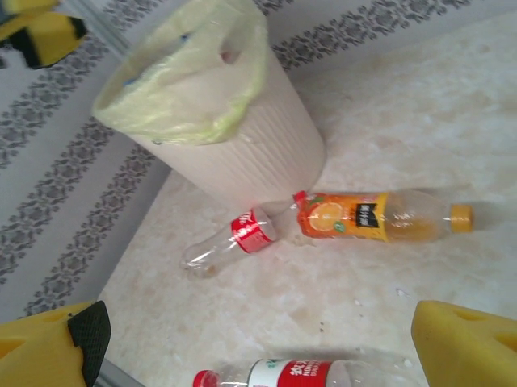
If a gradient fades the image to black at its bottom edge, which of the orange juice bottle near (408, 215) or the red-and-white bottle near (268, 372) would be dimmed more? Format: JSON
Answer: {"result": "the red-and-white bottle"}
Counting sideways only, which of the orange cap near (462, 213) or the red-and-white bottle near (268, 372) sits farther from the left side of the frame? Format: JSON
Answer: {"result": "the orange cap"}
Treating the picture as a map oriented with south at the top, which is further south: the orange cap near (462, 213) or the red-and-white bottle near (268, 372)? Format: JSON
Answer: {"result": "the orange cap"}
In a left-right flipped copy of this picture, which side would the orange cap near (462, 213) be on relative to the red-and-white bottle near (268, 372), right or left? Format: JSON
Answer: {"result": "left"}
